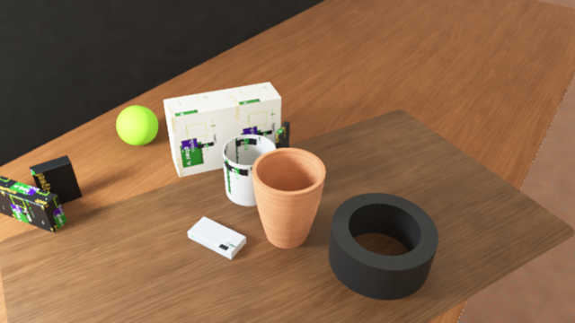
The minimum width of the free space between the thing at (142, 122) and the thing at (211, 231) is 6.8 in.
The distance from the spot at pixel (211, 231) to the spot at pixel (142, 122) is 8.1 in.
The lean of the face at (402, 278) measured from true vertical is 0°.
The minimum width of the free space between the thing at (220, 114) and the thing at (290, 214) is 4.1 in.
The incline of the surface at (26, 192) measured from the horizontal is 0°.
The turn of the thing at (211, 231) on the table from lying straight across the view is 31°.
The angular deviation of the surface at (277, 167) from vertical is 5°.
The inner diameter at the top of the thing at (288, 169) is 2.7 in.
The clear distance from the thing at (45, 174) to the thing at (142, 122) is 3.6 in.
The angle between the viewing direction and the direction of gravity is 52°.
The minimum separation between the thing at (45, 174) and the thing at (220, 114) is 4.8 in.
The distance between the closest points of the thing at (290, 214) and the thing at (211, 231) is 0.9 in.
